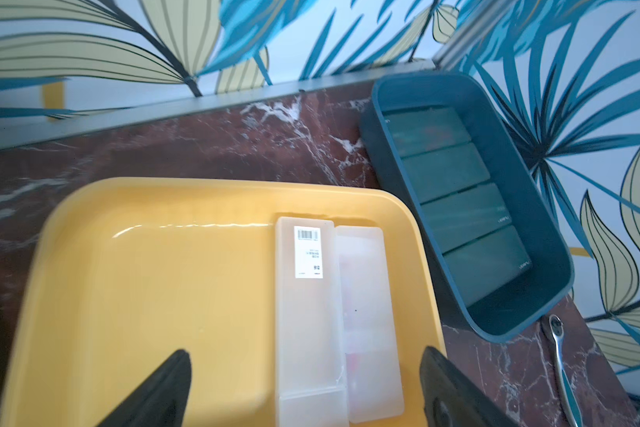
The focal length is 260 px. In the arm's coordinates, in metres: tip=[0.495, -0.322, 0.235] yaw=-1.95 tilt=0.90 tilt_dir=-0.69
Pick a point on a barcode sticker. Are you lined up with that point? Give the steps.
Barcode sticker: at (308, 253)
Spot straight below the gripper: (235, 334)
Error right in the image ~ 0.069 m
Error up in the image ~ 0.077 m
Image right, in the arm's axes = (cos(yaw), sin(yaw)) = (cos(-1.95), sin(-1.95)) = (-0.370, -0.929)
Image up, in the arm's axes = (-sin(yaw), cos(yaw)) = (0.929, -0.370)
Move = error right * image right + error up * image up = 0.069 * (-0.370, -0.929) + 0.077 * (0.929, -0.370) = (0.046, -0.093) m
New position = tip + move = (0.495, -0.322) + (0.046, -0.093) = (0.541, -0.415) m
Length of the move = sqrt(0.046**2 + (-0.093)**2) = 0.104 m
Lined up (within 0.02 m)? 0.104 >= 0.02, so no
